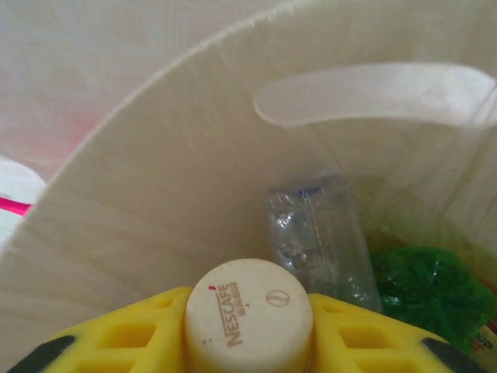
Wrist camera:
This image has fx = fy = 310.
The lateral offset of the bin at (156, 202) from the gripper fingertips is 0.048 m left.
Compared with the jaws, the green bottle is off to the right.
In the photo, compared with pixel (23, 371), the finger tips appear higher.
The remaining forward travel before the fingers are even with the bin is 0.068 m.
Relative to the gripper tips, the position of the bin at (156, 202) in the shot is higher.
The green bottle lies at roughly 0.170 m from the camera.
